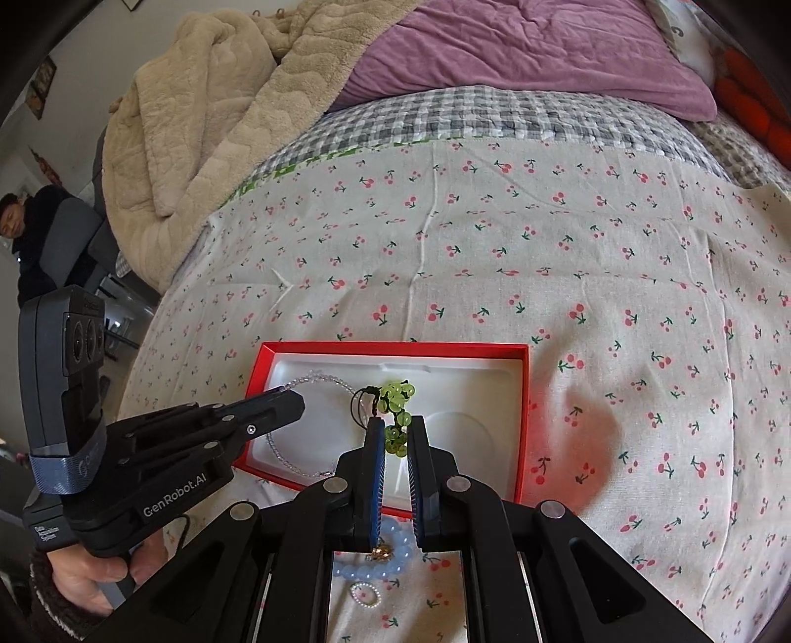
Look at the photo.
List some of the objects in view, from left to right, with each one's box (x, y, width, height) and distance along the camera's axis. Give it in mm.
1. red and white box: [235, 341, 294, 176]; 161 mm
2. gray checkered blanket: [248, 86, 482, 95]; 295 mm
3. blue bead bracelet: [333, 516, 84, 67]; 174 mm

